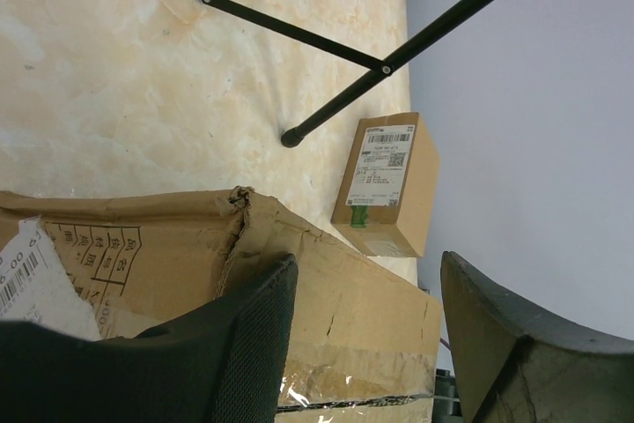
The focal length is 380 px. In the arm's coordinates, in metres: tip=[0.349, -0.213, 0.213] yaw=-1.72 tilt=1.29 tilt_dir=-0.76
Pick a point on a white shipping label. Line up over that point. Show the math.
White shipping label: at (387, 140)
Where the gripper would land: (320, 258)
Error right in the picture: about 0.353 m
Error up in the picture: about 0.135 m
Picture right, in the arm's axes = (cos(yaw), sin(yaw)) = (cos(-1.72), sin(-1.72)) = (-0.149, -0.989)
Picture up, in the arm's axes = (-sin(yaw), cos(yaw)) = (0.989, -0.149)
Move = error right * picture right + error up * picture up = 0.353 * (-0.149, -0.989) + 0.135 * (0.989, -0.149) = (0.081, -0.369) m
Target = tip + move = (0.349, -0.213) + (0.081, -0.369) = (0.430, -0.582) m
Distance to move = sqrt(0.081^2 + (-0.369)^2) = 0.378 m
Lined up already (within 0.02 m)? 0.378 >= 0.02, so no
